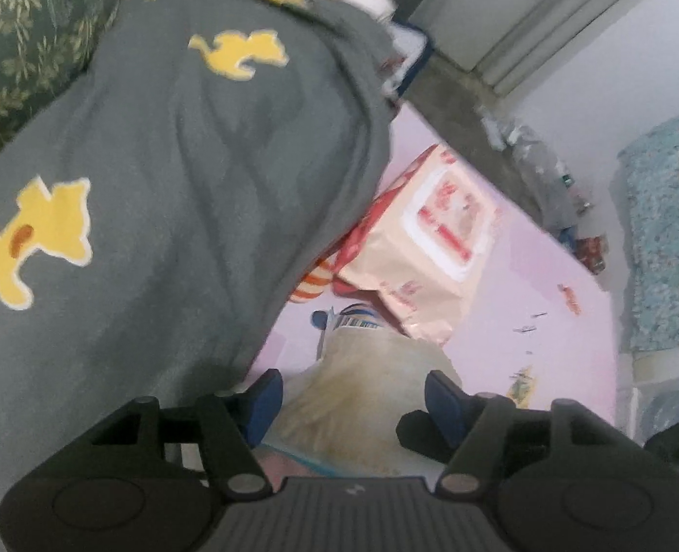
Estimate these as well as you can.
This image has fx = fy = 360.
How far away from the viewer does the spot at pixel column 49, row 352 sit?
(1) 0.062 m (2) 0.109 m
2
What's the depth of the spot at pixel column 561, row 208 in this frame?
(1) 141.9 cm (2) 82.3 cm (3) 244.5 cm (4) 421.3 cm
1
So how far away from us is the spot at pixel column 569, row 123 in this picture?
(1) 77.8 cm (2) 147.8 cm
2
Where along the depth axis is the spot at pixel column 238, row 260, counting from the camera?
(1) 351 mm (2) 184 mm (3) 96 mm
2
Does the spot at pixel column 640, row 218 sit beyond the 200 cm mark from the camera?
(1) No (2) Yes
1
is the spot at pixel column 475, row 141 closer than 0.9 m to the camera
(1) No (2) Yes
1
